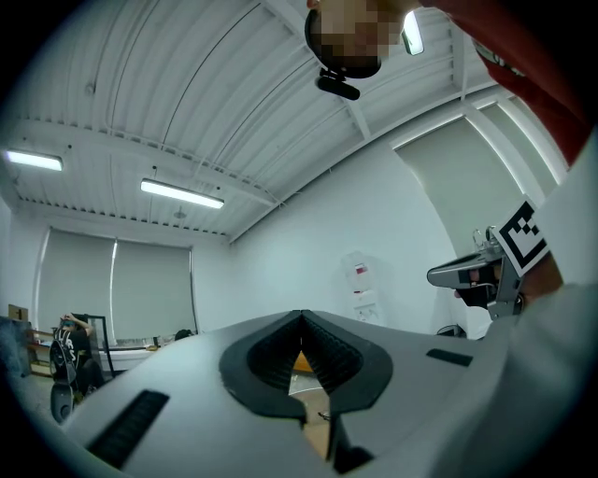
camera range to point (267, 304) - 269 cm
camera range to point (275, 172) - 230 cm
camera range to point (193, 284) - 271 cm
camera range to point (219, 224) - 328 cm
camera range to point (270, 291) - 266 cm
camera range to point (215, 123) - 123 cm
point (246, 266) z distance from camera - 315 cm
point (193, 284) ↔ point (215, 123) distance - 315 cm
